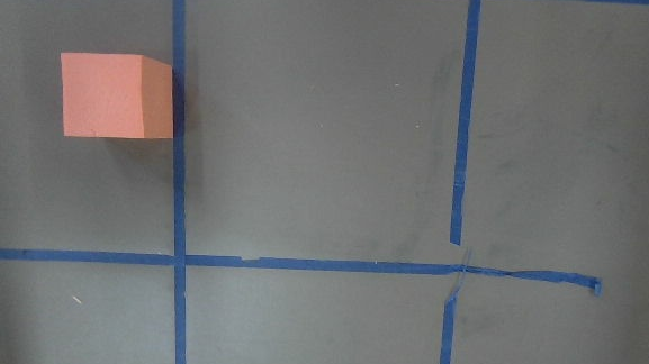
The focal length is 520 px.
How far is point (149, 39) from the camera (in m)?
0.434
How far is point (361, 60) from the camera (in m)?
0.438
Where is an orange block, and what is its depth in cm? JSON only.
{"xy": [116, 93], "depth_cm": 38.3}
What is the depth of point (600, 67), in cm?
44.0
